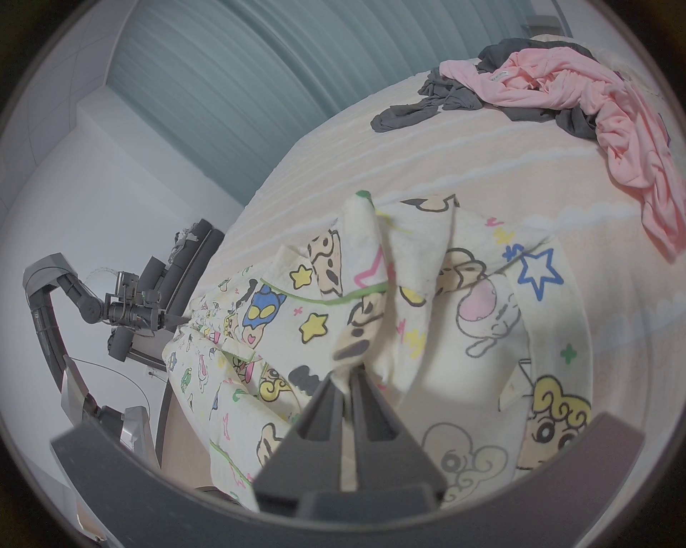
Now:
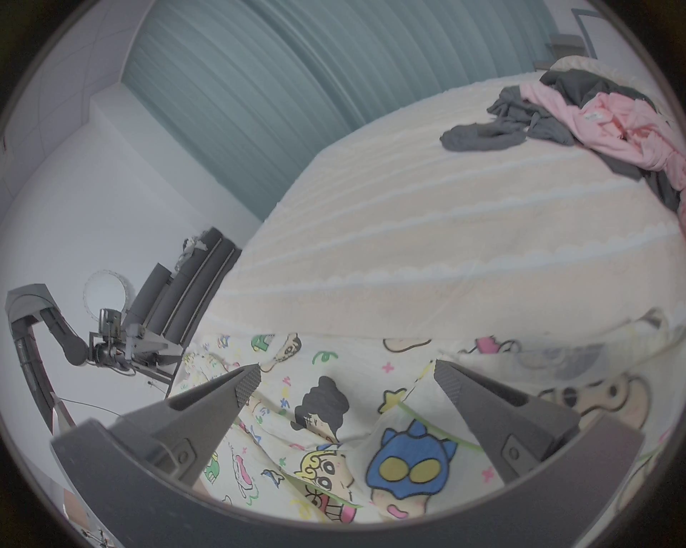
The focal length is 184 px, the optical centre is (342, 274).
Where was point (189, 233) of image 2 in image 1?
[180, 226]
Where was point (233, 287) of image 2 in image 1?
[217, 262]
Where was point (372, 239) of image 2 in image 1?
[303, 206]
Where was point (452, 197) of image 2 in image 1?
[357, 168]
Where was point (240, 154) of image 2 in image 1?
[225, 147]
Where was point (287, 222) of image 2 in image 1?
[260, 205]
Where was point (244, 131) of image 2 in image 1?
[228, 125]
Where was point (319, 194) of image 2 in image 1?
[285, 180]
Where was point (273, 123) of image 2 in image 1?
[254, 116]
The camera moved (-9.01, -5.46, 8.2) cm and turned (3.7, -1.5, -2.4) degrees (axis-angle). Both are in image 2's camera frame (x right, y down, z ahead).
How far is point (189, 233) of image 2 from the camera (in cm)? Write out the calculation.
In image 1: (180, 226)
Lens distortion: too large to triangulate
Depth ~ 166.2 cm
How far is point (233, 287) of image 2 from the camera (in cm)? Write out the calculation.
In image 1: (217, 262)
Lens distortion: too large to triangulate
Depth ~ 43.7 cm
